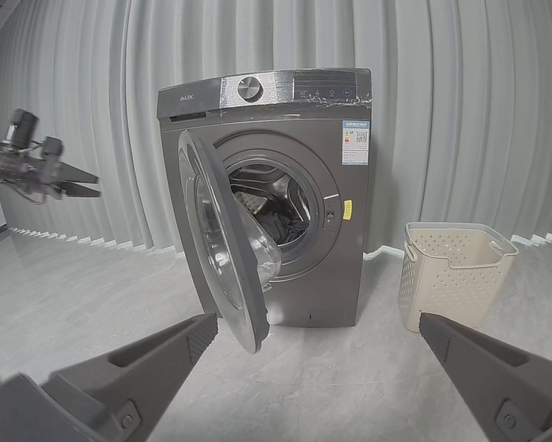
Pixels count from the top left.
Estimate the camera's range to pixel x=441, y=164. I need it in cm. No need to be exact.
92
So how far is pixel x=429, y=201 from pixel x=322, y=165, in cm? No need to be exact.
88
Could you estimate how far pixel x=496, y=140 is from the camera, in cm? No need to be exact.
77
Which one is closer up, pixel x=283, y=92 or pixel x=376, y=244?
pixel x=283, y=92
